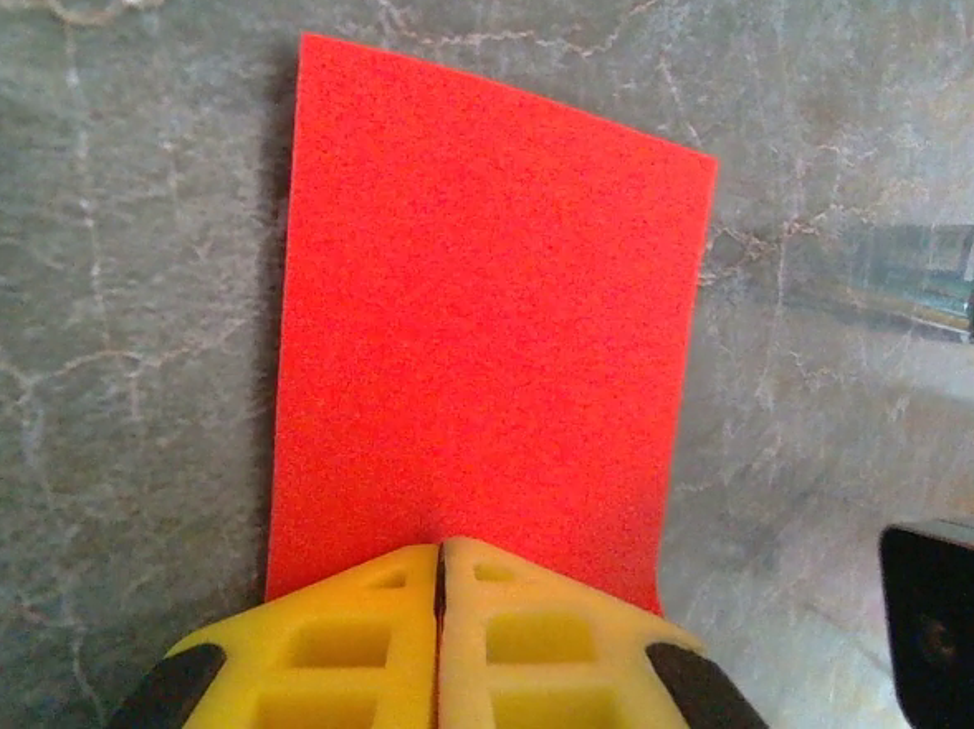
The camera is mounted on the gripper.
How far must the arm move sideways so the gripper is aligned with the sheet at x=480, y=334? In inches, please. Right 0.2 inches.
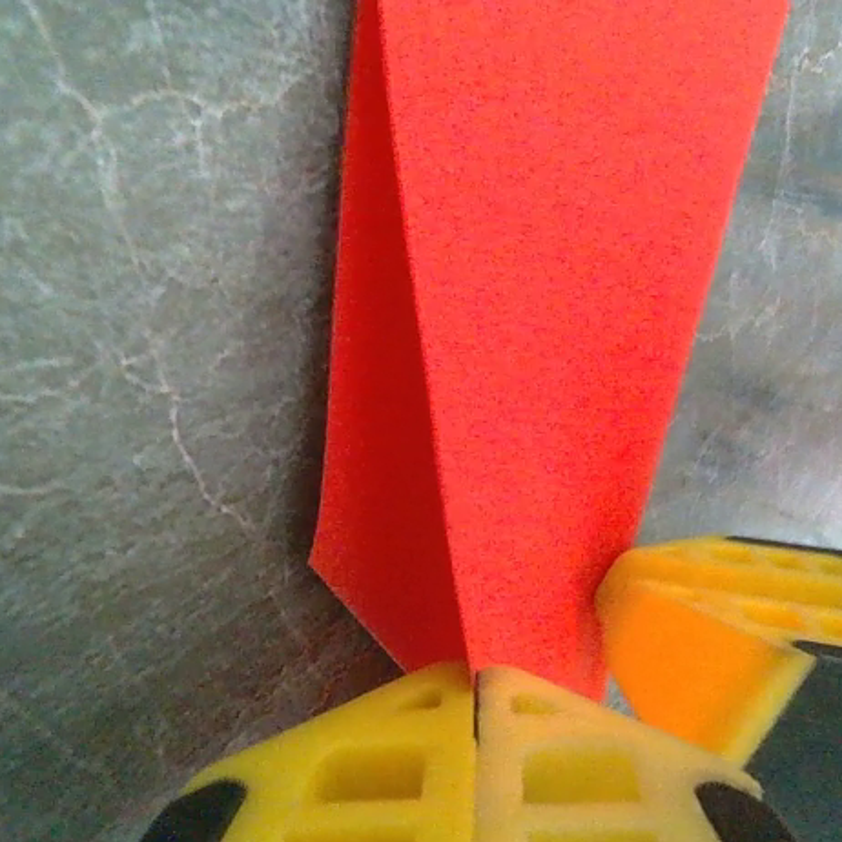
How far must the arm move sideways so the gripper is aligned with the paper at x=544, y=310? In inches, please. Right 0.3 inches.
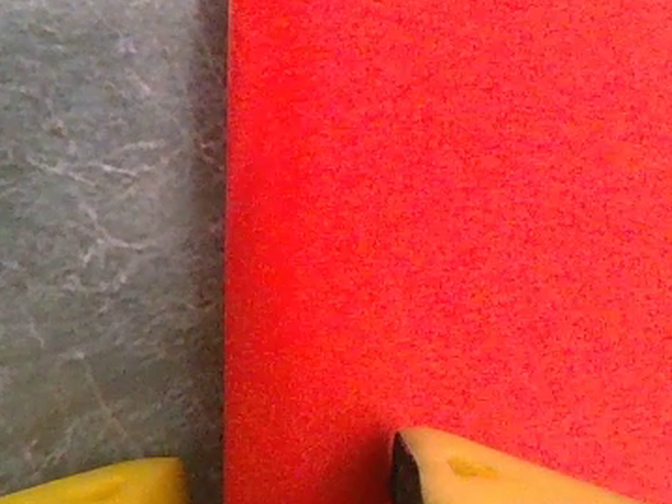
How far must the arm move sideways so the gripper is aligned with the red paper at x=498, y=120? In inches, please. Right 1.1 inches.
